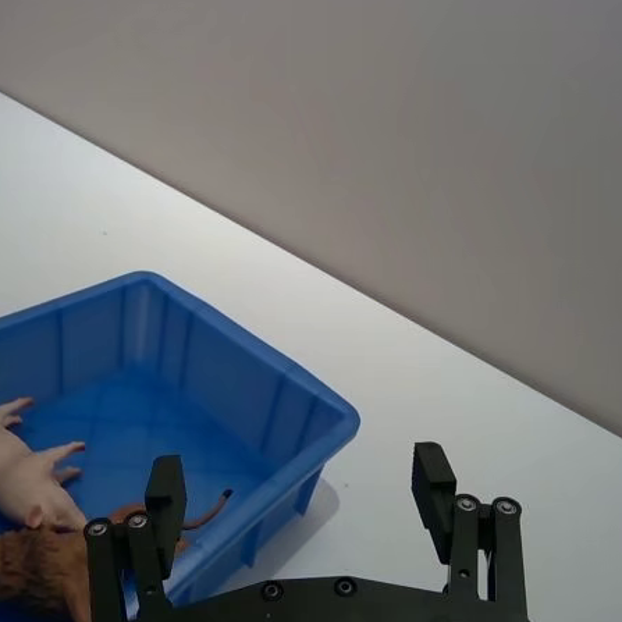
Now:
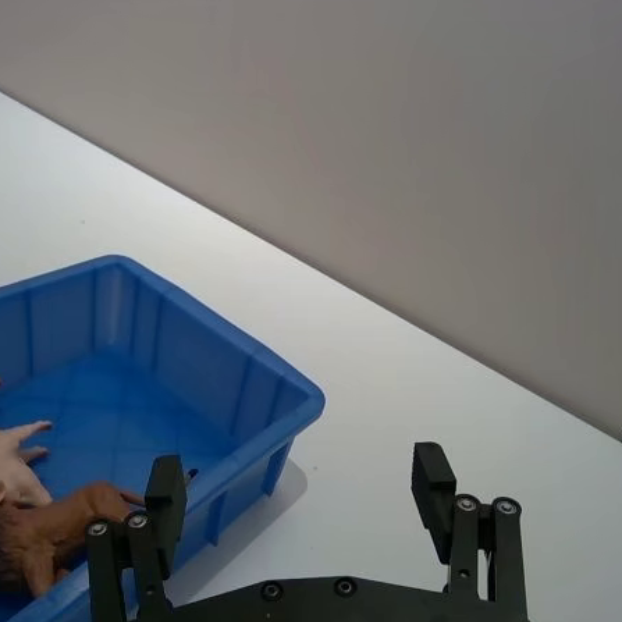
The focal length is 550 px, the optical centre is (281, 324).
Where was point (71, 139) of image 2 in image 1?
[89, 149]
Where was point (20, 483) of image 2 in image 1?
[56, 506]
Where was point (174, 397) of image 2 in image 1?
[203, 413]
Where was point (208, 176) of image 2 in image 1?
[227, 185]
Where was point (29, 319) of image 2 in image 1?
[60, 337]
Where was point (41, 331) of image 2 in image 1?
[71, 349]
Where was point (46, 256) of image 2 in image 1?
[70, 269]
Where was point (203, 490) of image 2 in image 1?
[243, 515]
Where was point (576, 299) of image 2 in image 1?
[606, 310]
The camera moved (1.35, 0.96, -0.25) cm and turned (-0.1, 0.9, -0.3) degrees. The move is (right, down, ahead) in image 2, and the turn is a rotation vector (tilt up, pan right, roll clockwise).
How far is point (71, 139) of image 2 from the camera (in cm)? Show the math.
In image 1: (89, 149)
Lens distortion: small
Without the rotation = (89, 149) rotated by (0.1, -0.9, 0.3) degrees = (80, 146)
Disparity in x = 80 - 71 = 9 px, too small to triangulate
Depth: about 69.9 cm
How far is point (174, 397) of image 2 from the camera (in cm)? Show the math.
In image 1: (203, 413)
Lens distortion: small
Without the rotation = (203, 413) rotated by (0.1, -0.9, 0.3) degrees = (194, 412)
Disparity in x = 194 - 174 = 20 px
Pixels from centre = 194 - 281 = -87 px
Depth = (focal length * move right - pixels from centre * move ahead) / disparity = (550 * 1.35 - (-87) * (-0.25)) / 20 = (742.5 - 21.75) / 20 = 720.75 / 20 = 36.0 cm
